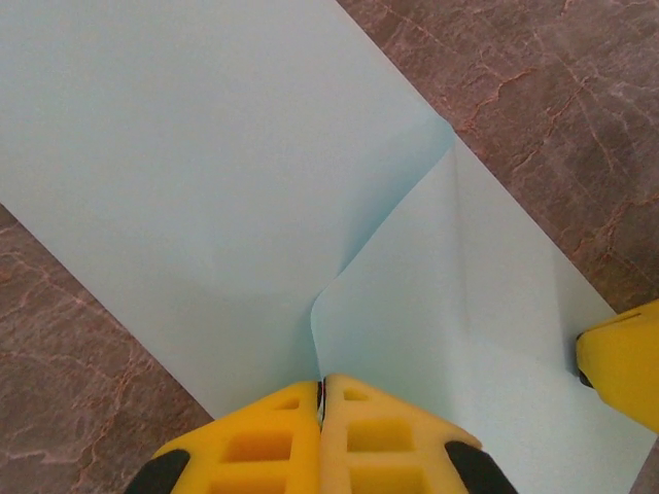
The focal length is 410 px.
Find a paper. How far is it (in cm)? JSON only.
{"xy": [207, 154], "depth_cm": 9.7}
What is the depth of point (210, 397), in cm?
9.0
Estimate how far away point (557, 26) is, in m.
0.125
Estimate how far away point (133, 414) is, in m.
0.086
